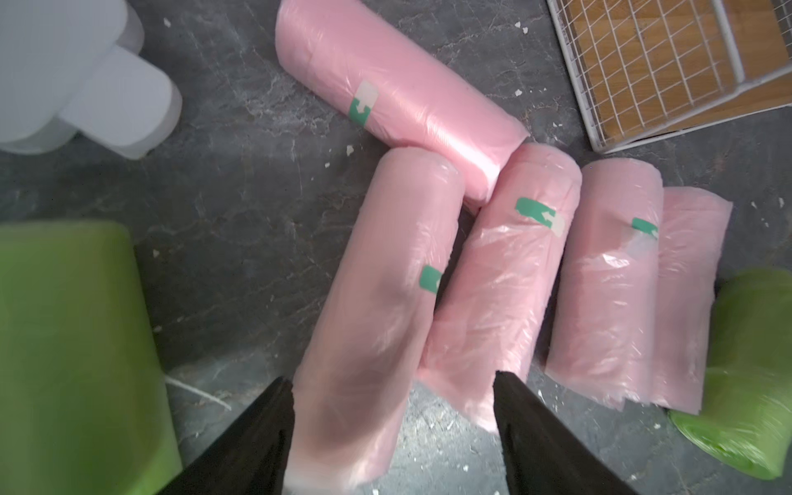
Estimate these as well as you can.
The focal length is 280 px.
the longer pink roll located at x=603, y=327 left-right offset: right 4.6 in
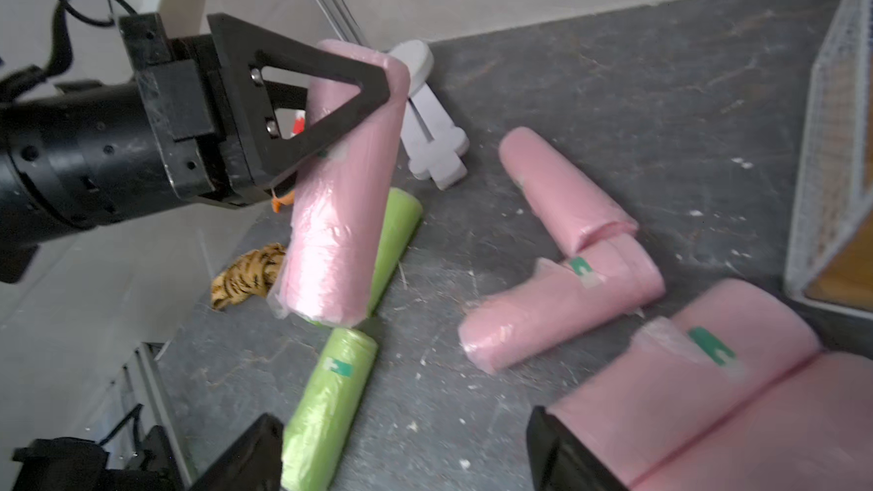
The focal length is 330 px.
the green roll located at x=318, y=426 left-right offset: left 3.2 in
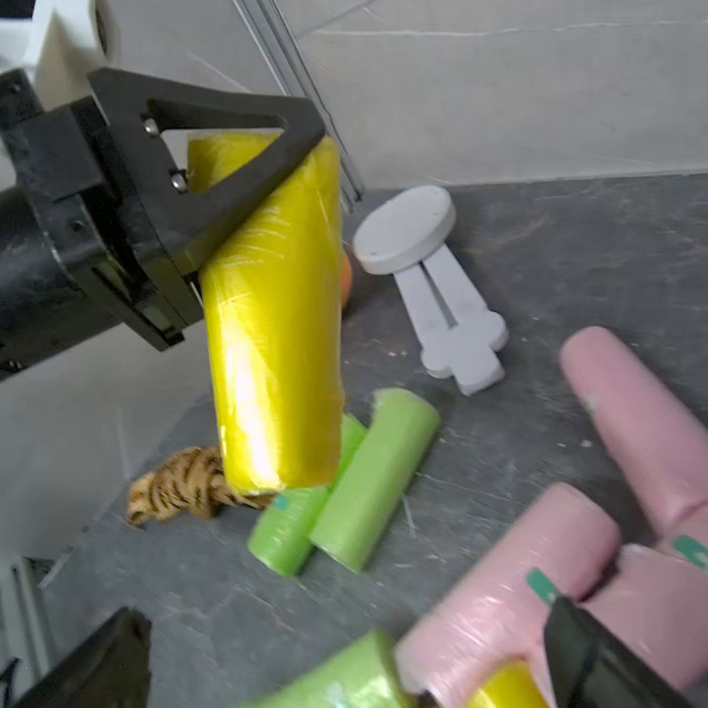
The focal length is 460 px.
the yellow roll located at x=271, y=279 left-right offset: left 1.2 in
